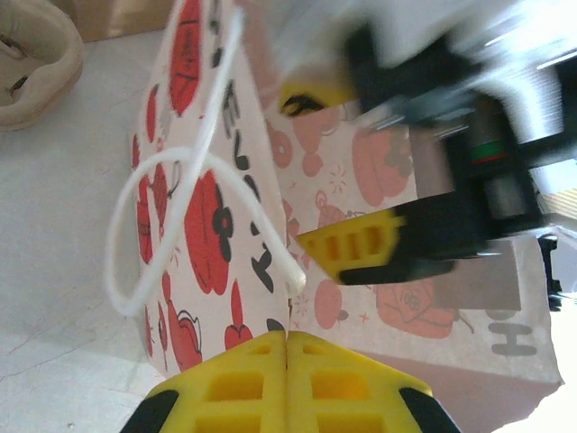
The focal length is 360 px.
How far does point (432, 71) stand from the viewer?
7.1cm

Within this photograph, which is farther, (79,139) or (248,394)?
(79,139)

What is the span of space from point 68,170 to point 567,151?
330 millimetres

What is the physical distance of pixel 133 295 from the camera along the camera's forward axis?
0.298 meters

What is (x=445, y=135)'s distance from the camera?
0.108m

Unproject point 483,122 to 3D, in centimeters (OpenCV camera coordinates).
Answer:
(6.0, -2.8, 10.5)

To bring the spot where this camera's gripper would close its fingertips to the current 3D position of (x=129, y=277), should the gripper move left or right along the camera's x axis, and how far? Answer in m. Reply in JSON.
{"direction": "left", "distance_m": 0.135}

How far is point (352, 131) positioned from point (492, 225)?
16.1 cm

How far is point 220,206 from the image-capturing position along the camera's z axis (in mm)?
120

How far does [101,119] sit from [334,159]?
0.213 m

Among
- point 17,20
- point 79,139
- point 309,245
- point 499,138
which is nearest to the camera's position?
point 499,138

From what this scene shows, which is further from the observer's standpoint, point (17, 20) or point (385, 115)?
point (17, 20)

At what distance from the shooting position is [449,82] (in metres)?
0.073

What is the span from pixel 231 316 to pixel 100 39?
0.325m

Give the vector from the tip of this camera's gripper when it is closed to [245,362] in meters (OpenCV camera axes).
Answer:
(-0.009, -0.005, -0.019)

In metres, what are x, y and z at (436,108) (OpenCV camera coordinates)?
(0.038, -0.027, 0.087)

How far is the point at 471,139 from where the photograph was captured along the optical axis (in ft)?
0.345

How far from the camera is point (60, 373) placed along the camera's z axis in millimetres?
271

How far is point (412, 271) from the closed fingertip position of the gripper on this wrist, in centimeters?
5.0

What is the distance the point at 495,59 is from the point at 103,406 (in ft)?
1.101

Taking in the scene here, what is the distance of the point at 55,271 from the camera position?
0.281 m

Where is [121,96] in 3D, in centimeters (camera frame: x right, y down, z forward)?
(-15.2, -11.4, 33.0)

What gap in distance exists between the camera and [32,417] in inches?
10.17

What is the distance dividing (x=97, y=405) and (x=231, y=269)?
24.5 cm

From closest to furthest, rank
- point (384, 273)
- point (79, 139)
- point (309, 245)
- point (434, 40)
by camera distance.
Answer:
point (434, 40) < point (384, 273) < point (309, 245) < point (79, 139)

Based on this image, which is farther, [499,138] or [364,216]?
[364,216]

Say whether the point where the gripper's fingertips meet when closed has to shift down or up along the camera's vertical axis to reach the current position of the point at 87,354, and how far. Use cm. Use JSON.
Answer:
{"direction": "down", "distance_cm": 7.5}
